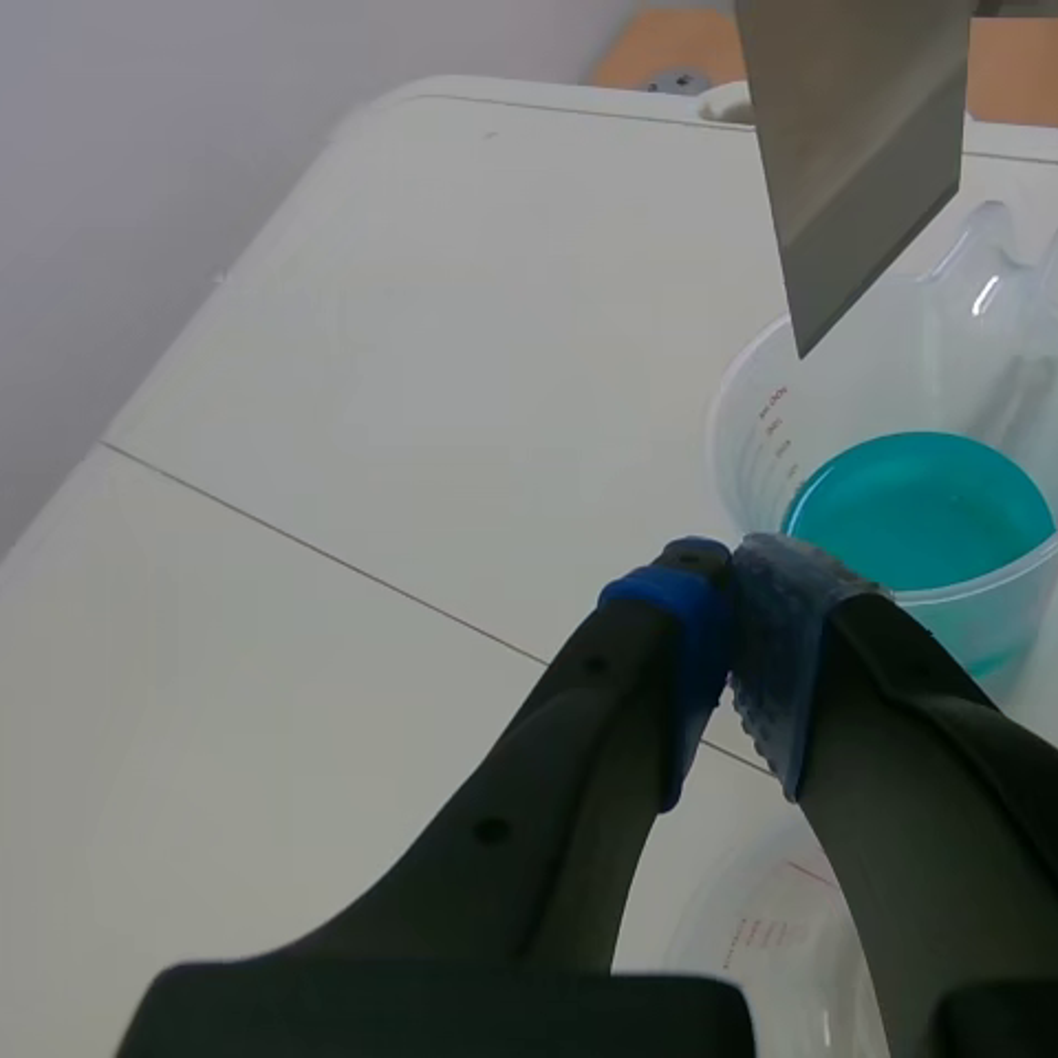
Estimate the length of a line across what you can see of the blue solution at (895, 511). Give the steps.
Physical span ~ 7.4 cm
Edge pixels: (787, 511), (1050, 511)
Span in the image = 1050 - 787 = 263 px
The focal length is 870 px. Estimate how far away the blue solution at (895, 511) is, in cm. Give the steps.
Distance = focal length * physical span / span in the image = 870 * 7.4 / 263 = 24.5 cm
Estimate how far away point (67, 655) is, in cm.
38.4
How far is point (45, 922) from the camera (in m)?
0.321
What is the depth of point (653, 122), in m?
0.426
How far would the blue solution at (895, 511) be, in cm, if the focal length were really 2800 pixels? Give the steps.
Distance = focal length * physical span / span in the image = 2800 * 7.4 / 263 = 78.8 cm
